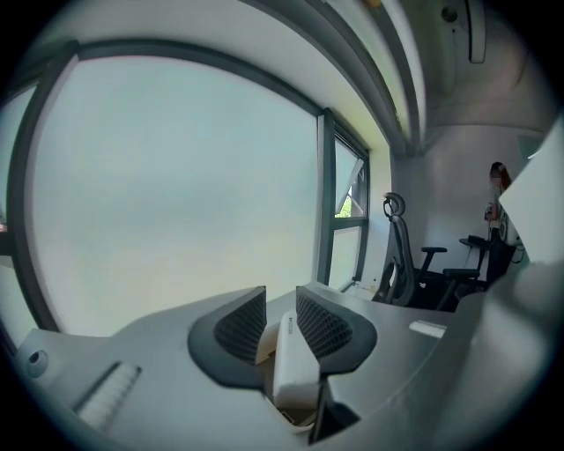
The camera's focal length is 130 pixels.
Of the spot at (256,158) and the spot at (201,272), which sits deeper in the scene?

The spot at (256,158)

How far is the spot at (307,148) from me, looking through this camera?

84.1 cm

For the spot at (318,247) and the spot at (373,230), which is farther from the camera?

The spot at (373,230)

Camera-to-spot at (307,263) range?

94.8 cm

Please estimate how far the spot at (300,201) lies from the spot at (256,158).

37.0 cm

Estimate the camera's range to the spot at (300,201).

83.7 cm

